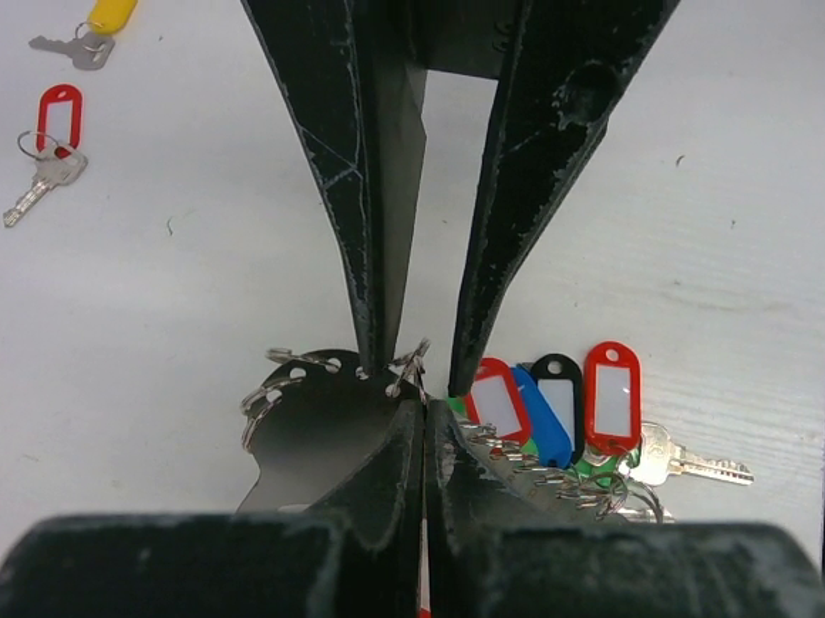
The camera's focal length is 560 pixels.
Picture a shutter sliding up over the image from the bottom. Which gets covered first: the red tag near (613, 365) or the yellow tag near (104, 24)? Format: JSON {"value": "the red tag"}
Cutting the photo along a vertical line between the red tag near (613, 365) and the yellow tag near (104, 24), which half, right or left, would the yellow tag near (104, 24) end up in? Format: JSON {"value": "left"}
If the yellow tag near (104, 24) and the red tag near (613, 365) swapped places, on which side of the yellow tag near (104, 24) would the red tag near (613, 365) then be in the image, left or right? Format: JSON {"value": "left"}
